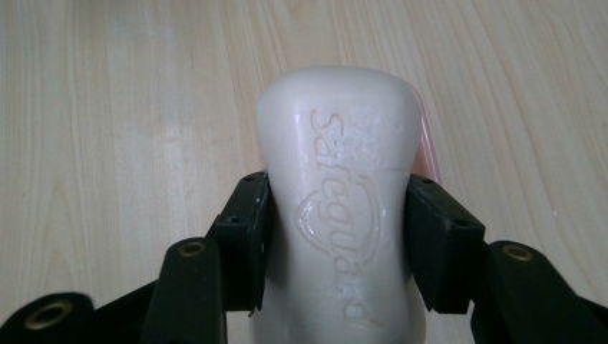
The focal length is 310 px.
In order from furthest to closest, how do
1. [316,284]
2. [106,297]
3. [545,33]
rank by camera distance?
[545,33]
[106,297]
[316,284]

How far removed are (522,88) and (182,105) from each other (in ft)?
0.751

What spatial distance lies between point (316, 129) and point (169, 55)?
18.6 centimetres

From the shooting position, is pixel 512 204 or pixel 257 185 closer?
pixel 257 185

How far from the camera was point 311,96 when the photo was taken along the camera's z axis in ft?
0.250

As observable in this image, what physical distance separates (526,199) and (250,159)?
174 millimetres

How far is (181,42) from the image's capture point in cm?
21.9

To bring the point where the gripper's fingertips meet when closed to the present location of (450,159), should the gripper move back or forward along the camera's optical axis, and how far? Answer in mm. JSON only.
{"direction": "forward", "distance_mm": 85}

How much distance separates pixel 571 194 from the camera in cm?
19.3

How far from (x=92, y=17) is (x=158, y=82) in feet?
0.248

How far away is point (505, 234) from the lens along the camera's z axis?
18.7 cm

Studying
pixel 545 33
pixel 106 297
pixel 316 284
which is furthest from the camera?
pixel 545 33

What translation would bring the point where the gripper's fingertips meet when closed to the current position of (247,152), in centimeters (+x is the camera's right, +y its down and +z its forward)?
(-4.5, -1.9, 8.7)

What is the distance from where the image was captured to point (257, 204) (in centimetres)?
7.6

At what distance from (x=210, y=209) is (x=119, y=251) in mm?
59

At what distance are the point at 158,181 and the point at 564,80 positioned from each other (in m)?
0.277

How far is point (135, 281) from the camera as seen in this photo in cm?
18.2

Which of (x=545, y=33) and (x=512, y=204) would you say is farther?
(x=545, y=33)

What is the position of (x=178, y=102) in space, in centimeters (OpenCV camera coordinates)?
(-8.4, -4.6, 20.8)

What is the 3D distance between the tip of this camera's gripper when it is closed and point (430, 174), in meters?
0.108

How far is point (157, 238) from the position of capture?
0.188 metres

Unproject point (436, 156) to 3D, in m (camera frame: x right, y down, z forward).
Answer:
(0.085, -0.009, 0.198)

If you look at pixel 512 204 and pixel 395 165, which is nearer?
pixel 395 165

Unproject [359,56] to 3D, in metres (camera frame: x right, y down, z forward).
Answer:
(0.038, -0.079, 0.214)

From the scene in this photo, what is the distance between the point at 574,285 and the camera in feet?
0.594

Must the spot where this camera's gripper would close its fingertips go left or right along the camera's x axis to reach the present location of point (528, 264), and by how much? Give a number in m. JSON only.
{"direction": "right", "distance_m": 0.035}

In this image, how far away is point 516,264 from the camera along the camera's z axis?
0.198 ft
